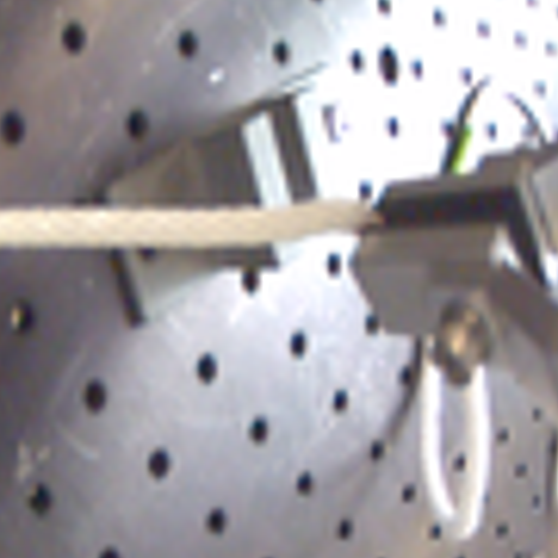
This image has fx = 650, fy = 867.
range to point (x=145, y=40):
165 millimeters.
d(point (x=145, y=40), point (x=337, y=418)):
109 millimeters.
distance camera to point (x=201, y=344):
178 millimeters.
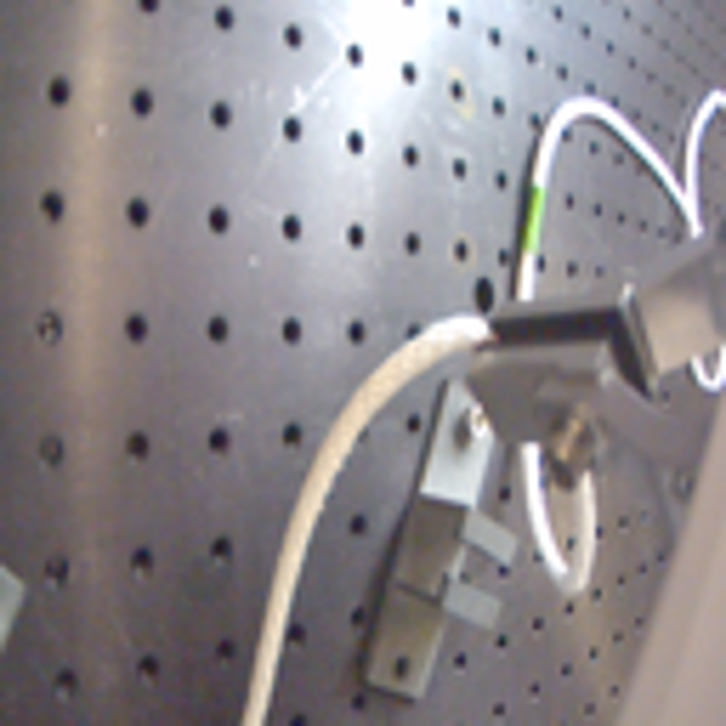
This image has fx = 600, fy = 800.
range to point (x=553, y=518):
255 millimeters.
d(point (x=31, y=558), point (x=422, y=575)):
121 millimeters.
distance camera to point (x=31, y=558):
134 millimeters.
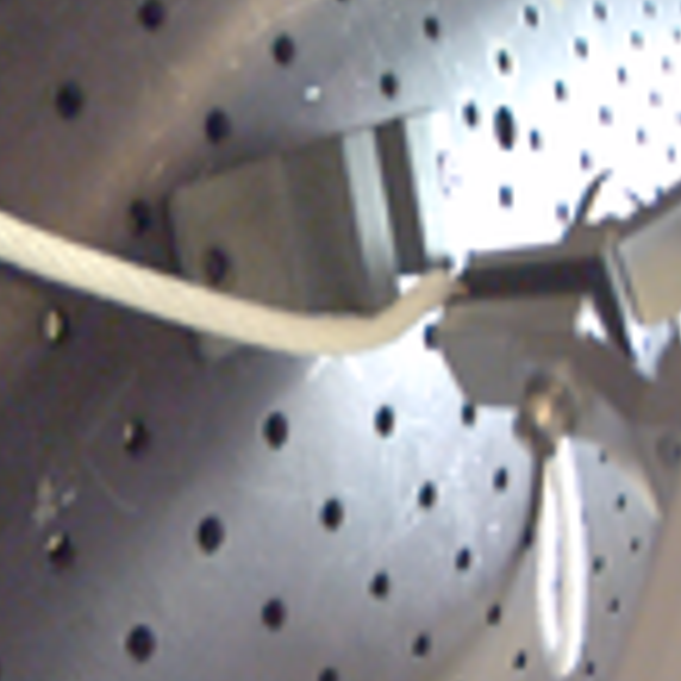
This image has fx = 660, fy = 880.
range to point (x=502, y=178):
202 millimeters.
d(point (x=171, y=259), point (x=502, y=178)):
113 millimeters.
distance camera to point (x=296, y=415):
155 millimeters.
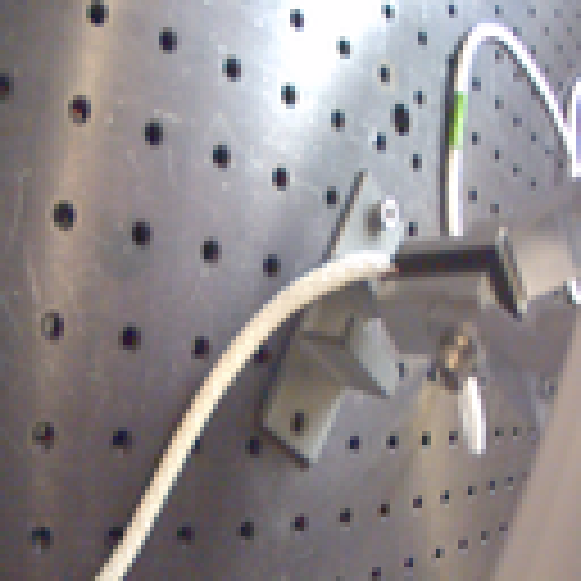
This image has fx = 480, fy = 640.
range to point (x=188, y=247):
147 millimeters.
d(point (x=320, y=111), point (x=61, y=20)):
97 millimeters.
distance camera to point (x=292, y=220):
171 millimeters.
